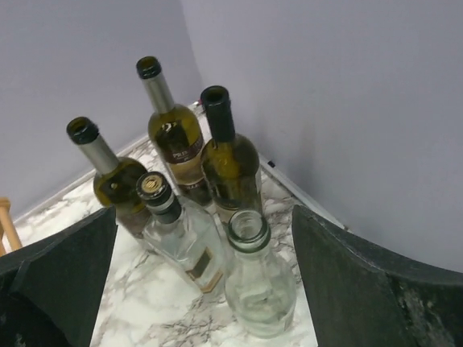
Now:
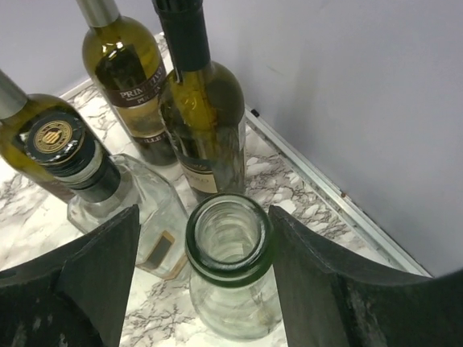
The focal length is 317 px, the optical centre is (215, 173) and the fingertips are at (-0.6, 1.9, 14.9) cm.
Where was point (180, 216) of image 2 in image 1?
[217, 240]
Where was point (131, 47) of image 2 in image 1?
[180, 123]
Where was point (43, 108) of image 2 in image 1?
[124, 166]
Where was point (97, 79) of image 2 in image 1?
[156, 144]
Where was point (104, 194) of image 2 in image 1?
[172, 219]
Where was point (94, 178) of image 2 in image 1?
[169, 208]
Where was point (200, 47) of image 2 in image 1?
[229, 129]
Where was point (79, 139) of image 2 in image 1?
[165, 185]
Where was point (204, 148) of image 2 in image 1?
[231, 191]
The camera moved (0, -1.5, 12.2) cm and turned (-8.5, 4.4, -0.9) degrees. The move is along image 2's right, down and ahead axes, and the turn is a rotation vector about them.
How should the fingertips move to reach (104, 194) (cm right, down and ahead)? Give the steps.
Match in image 1: (172, 219)
Lens distortion: small
Corrected for the turn = (172, 219) rotated by (8.5, -4.4, 0.9) degrees = (147, 171)
Shift in x = 147 - 104 = 43 px
Pixels from centre = 147 - 215 = -68 px
Depth = (focal length * move right - pixels from centre * move ahead) / shift = (317 * 0 - (-68) * 12.2) / 43 = (0 - (-829.6)) / 43 = 829.6 / 43 = 19.3 cm
Right of the camera = (x - centre x) * depth / focal length = (104 - 215) * 19.3 / 317 = -6.8 cm
Down from the camera = (y - centre y) * depth / focal length = (194 - 173) * 19.3 / 317 = 1.3 cm
Offset = (right, down, depth) - fingertips = (-6.8, 1.3, 19.3) - (-0.6, 1.9, 14.9) = (-6.2, -0.6, 4.4) cm
Would closing now pinch that exact spot? no
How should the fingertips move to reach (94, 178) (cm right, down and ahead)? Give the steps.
Match in image 1: (169, 208)
Lens distortion: small
Corrected for the turn = (169, 208) rotated by (8.5, -4.4, 0.9) degrees = (144, 160)
Shift in x = 144 - 94 = 50 px
Pixels from centre = 144 - 215 = -71 px
Depth = (focal length * move right - pixels from centre * move ahead) / shift = (317 * 0 - (-71) * 12.2) / 50 = (0 - (-866.2)) / 50 = 866.2 / 50 = 17.3 cm
Right of the camera = (x - centre x) * depth / focal length = (94 - 215) * 17.3 / 317 = -6.6 cm
Down from the camera = (y - centre y) * depth / focal length = (178 - 173) * 17.3 / 317 = 0.3 cm
Offset = (right, down, depth) - fingertips = (-6.6, 0.3, 17.3) - (-0.6, 1.9, 14.9) = (-6.0, -1.6, 2.4) cm
Would closing now pinch that exact spot? no
